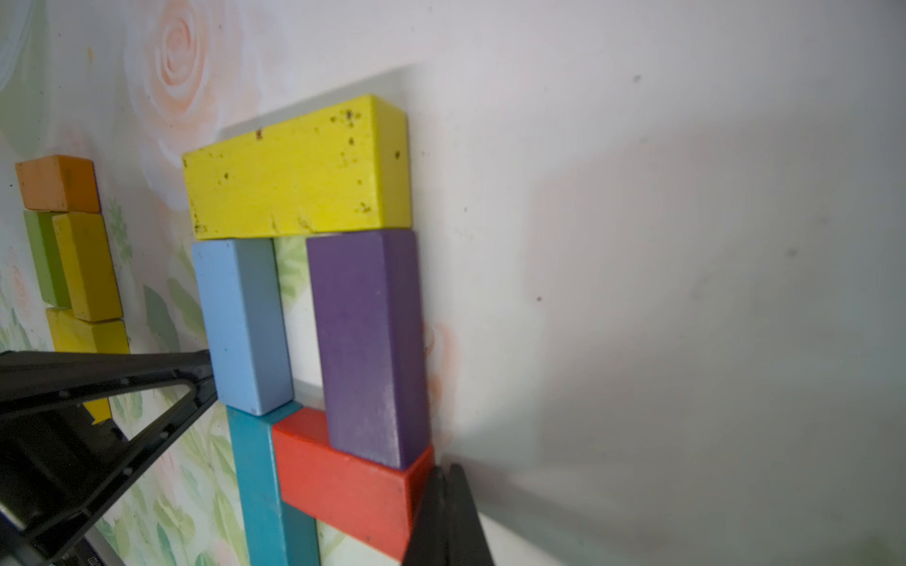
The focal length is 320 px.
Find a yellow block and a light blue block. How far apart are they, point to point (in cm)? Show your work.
Yellow block: at (316, 173), depth ~ 8.6 cm
Light blue block: at (234, 264), depth ~ 11.2 cm
Gap across the image ~ 4.5 cm
Depth gap = 11.2 - 8.6 = 2.6 cm
Straight-line distance = sqrt(gap across the image**2 + depth gap**2) = sqrt(4.5**2 + 2.6**2) = 5.2 cm
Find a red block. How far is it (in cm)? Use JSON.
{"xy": [354, 494], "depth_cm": 10.0}
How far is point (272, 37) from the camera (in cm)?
10.4
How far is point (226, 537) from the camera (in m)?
0.19
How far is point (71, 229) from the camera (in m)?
0.18
